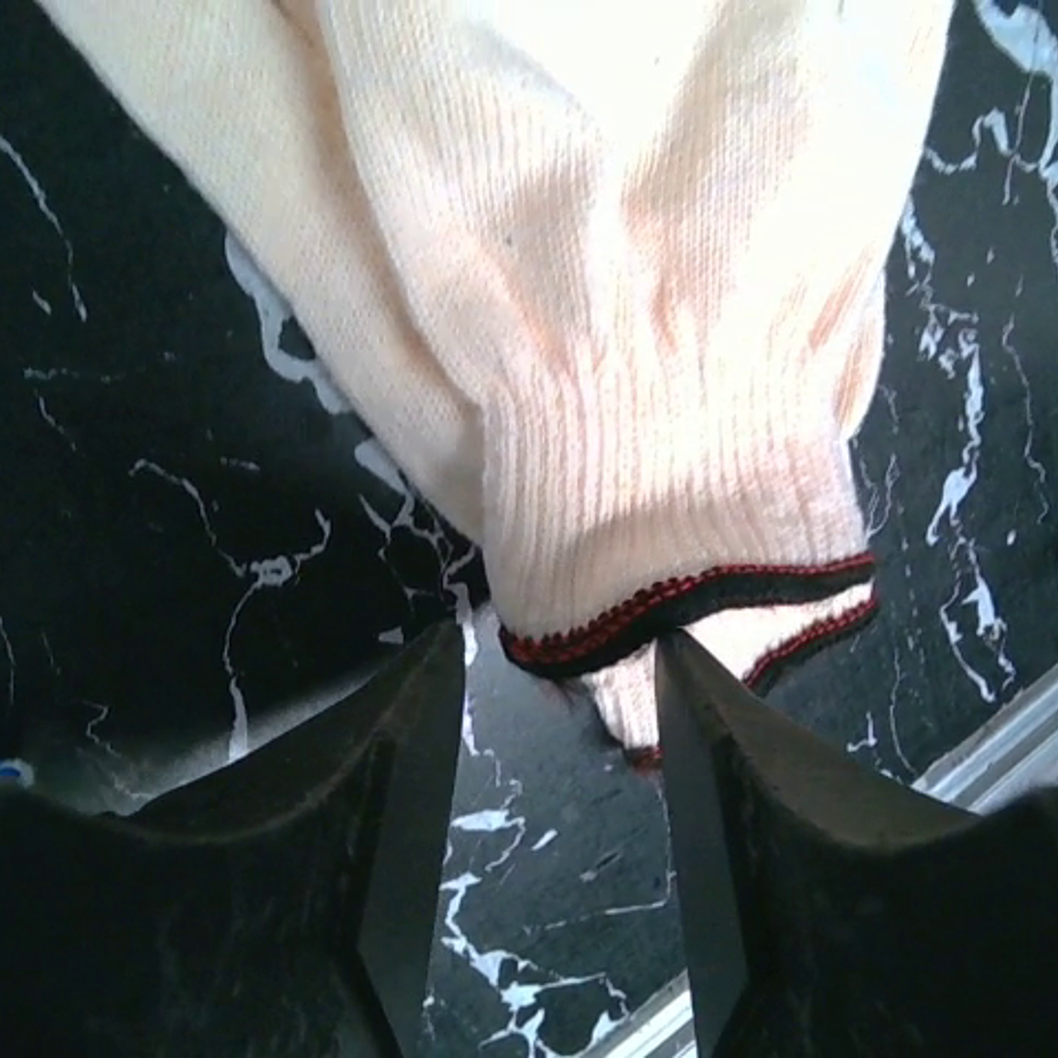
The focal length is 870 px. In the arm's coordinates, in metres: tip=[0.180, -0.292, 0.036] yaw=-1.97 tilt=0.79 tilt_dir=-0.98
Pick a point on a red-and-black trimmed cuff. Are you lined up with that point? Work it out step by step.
Red-and-black trimmed cuff: at (691, 598)
Where the gripper would land if lowered straight down: (558, 645)
Offset right in the image ~ 0.019 m
Offset up in the image ~ 0.009 m
Image right, in the arm's axes = (cos(yaw), sin(yaw)) = (cos(-1.97), sin(-1.97)) = (-0.389, -0.921)
Image up, in the arm's axes = (-sin(yaw), cos(yaw)) = (0.921, -0.389)
Move = offset right * image right + offset up * image up = 0.019 * (-0.389, -0.921) + 0.009 * (0.921, -0.389) = (0.001, -0.021) m
New position = tip + move = (0.180, -0.292) + (0.001, -0.021) = (0.181, -0.313) m
Length of the move = sqrt(0.001**2 + (-0.021)**2) = 0.021 m
Lined up (within 0.02 m)? 0.021 >= 0.02, so no
